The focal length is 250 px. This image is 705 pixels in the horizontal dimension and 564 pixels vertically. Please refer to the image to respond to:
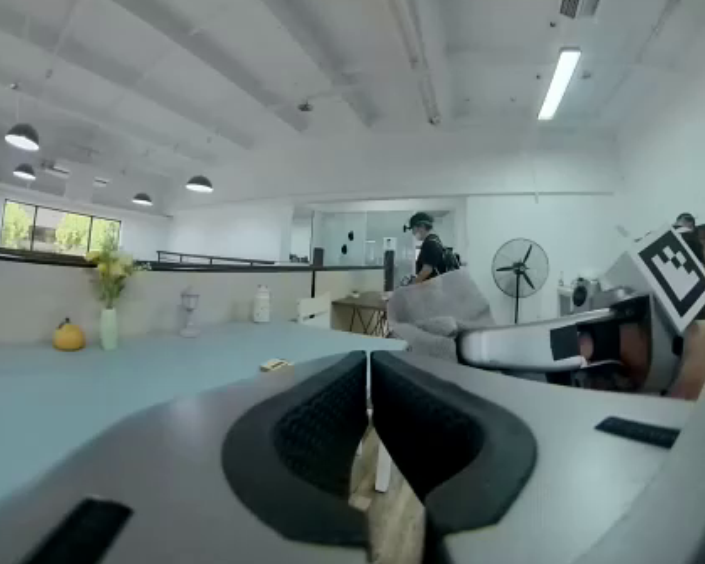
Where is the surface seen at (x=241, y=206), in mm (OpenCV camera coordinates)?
(-2501, -1616, 5255)

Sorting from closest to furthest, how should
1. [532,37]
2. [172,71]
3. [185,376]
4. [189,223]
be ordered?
[185,376] < [532,37] < [172,71] < [189,223]

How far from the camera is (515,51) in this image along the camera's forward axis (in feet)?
5.891

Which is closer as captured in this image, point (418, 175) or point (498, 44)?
point (498, 44)

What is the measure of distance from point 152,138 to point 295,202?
3254 mm

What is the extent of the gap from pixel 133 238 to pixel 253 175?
3207mm

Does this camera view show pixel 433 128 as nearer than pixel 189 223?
Yes

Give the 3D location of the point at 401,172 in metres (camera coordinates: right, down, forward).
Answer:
(0.801, -1.774, 3.837)

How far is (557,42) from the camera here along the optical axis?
1.461 meters

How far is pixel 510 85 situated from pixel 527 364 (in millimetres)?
3976

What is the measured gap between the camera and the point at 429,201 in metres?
4.037

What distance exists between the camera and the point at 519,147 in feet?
10.057

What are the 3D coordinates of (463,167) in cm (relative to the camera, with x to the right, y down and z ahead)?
(172.7, -172.1, 343.9)

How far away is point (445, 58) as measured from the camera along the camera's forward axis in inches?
83.44

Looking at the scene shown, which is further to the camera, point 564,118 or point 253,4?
point 564,118

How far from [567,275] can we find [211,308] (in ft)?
13.425

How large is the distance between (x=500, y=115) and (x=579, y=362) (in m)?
4.563

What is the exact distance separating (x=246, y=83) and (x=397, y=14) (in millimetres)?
2502

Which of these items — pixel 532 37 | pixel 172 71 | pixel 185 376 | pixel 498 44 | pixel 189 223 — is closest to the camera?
pixel 185 376

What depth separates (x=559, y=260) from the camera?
299.0 centimetres

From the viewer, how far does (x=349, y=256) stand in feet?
18.152

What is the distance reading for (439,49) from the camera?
199.0 centimetres

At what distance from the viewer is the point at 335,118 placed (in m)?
3.957
